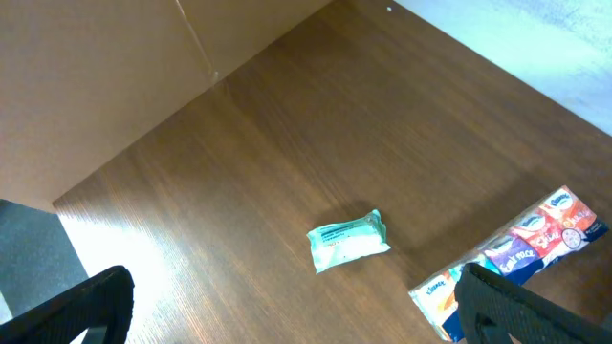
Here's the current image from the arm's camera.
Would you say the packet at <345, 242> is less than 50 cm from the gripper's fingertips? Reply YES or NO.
YES
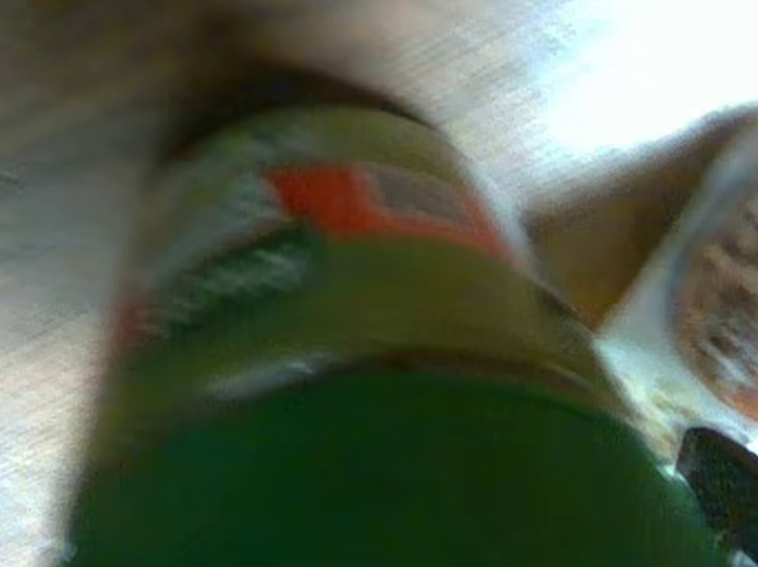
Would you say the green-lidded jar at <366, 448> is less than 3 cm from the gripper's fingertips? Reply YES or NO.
NO
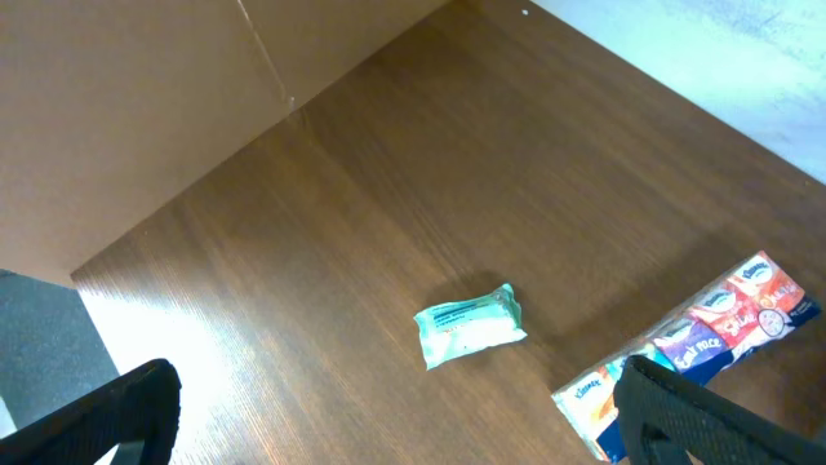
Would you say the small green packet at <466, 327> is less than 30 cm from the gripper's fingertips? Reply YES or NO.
NO
